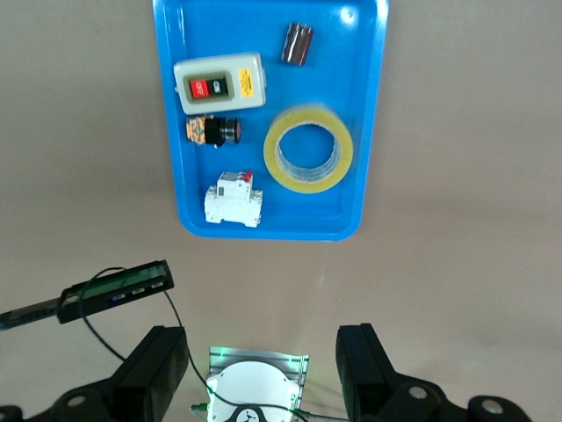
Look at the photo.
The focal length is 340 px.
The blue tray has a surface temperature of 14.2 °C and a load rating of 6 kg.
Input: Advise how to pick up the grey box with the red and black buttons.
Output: Grip its sides, avoiding the buttons.
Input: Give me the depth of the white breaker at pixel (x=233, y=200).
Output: 18.6 in
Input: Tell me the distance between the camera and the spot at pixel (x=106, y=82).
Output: 17.3 in
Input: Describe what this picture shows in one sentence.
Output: A blue tray holding a grey switch box, a roll of tape and several small electrical-looking parts sits on a light surface, with black gripper fingers at the bottom of the view.
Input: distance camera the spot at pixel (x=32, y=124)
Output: 18.3 in
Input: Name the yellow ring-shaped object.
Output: A roll of tape
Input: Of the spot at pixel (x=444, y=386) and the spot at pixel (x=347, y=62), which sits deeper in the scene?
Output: the spot at pixel (x=444, y=386)
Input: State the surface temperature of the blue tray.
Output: 14.2 °C
